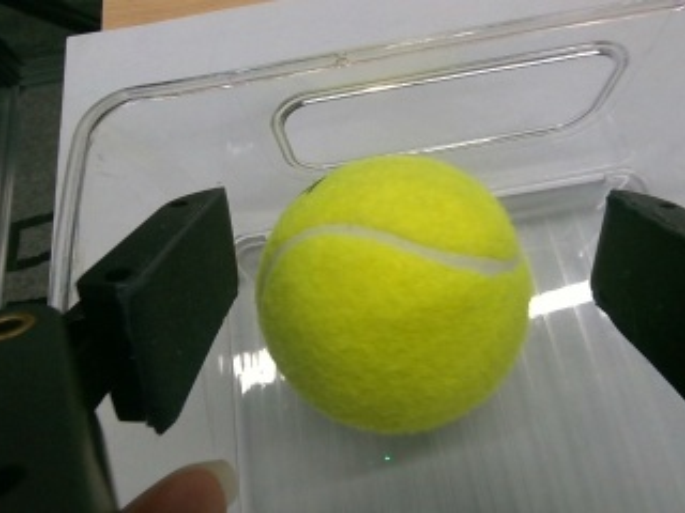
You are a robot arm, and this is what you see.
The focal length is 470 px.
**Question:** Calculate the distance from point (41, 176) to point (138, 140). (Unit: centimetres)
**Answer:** 110.9 cm

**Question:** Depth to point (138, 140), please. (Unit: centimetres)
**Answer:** 10.9 cm

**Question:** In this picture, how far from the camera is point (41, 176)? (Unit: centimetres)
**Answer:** 103.9 cm

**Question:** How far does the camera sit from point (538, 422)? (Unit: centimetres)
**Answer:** 13.3 cm

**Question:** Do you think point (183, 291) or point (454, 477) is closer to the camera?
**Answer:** Point (183, 291)

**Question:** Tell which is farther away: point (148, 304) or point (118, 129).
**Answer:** Point (118, 129)

